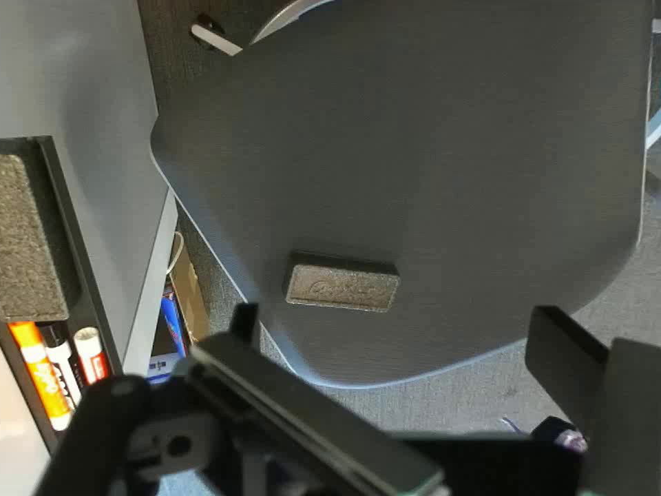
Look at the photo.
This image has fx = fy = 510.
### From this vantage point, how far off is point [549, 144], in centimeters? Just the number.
57

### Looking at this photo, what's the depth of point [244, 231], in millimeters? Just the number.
537

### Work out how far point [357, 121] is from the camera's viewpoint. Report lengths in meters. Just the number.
0.51

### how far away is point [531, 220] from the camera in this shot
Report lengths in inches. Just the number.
24

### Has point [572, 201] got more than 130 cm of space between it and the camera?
Nope.

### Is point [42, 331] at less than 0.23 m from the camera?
Nope.

